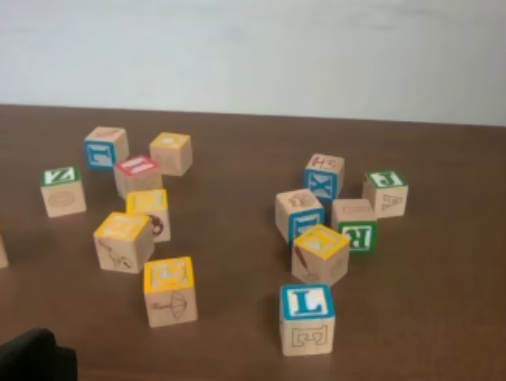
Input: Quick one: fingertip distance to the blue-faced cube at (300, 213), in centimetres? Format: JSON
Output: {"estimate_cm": 30.6}
